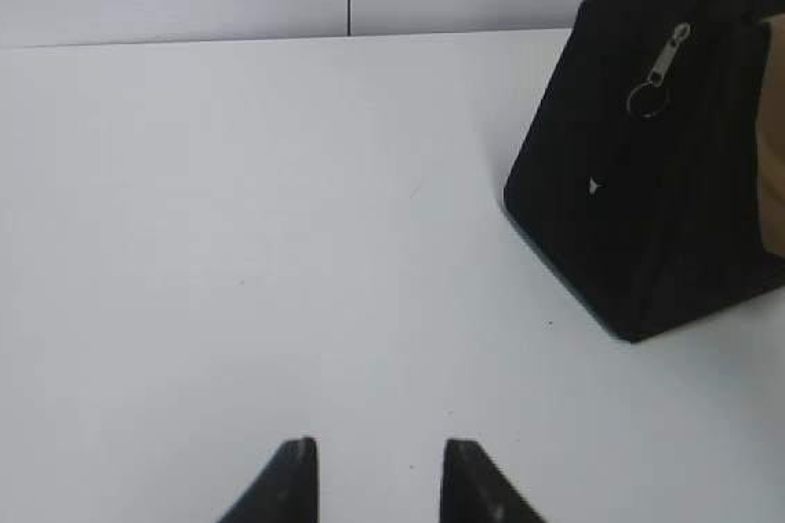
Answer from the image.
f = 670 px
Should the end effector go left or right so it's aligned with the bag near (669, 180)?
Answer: The bag near (669, 180) is positioned to the gripper's right.
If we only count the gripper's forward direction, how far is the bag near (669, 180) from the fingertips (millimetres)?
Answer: Moving straight along its axis, the tool tip reaches the level of the bag near (669, 180) after 253 millimetres.
